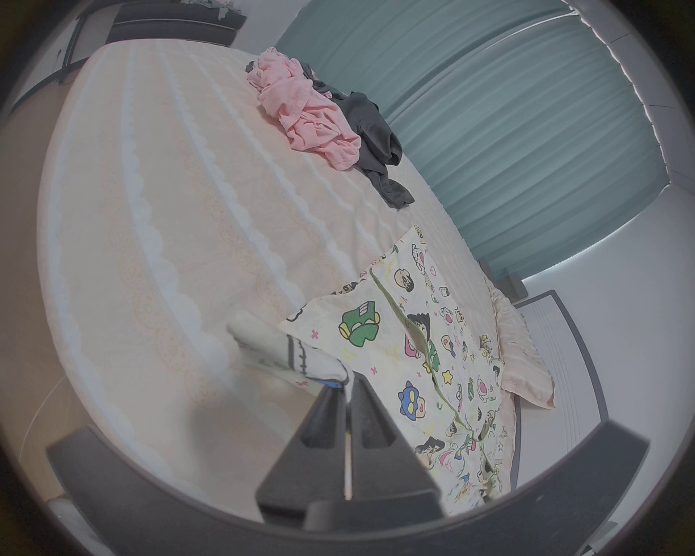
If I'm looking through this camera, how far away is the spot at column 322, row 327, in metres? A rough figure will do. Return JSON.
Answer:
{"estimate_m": 0.15}
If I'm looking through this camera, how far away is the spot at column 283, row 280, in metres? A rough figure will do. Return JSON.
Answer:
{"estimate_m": 0.15}
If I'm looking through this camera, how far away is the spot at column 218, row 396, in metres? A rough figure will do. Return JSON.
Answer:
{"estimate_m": 0.09}
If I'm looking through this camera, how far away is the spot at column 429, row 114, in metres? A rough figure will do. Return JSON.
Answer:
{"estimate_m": 1.03}
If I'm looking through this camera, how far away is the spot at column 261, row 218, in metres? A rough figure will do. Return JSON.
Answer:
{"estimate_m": 0.16}
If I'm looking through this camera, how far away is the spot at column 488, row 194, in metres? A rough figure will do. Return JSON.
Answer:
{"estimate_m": 1.14}
